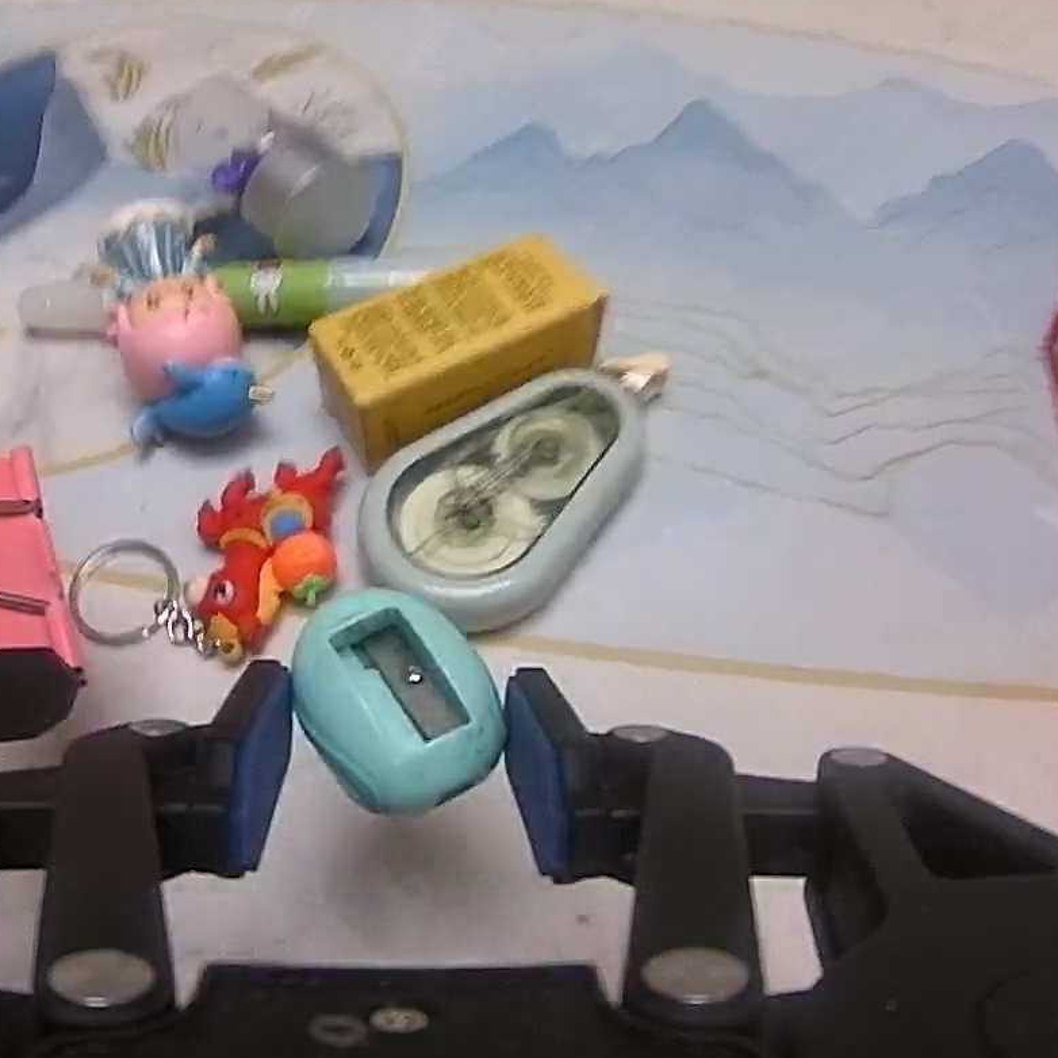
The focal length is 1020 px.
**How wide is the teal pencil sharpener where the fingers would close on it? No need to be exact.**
3 centimetres

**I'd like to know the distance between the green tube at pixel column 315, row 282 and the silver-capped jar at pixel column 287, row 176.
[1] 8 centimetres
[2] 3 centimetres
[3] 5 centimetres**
2

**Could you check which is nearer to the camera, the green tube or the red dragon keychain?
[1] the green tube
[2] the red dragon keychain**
2

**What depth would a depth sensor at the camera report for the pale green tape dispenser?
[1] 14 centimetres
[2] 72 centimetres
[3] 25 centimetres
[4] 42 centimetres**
3

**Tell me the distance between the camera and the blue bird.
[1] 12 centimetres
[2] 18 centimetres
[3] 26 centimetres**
3

